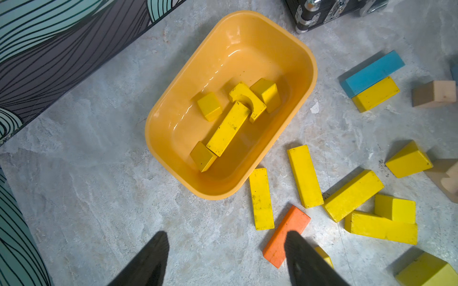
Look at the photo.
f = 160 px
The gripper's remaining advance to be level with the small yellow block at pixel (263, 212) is 0.119 meters.
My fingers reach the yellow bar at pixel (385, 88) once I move 0.253 meters to the right, 0.048 meters up and 0.203 meters forward.
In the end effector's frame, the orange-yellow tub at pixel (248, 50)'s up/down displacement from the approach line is 0.100 meters up.
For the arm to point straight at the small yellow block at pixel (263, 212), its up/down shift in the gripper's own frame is 0.117 meters down.
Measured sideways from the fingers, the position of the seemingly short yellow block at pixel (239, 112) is 0.022 meters to the right.
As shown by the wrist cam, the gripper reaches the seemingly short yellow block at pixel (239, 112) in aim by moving up.
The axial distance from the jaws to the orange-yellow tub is 0.268 meters.
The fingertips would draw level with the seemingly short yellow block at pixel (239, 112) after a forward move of 0.197 meters.
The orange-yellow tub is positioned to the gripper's right.
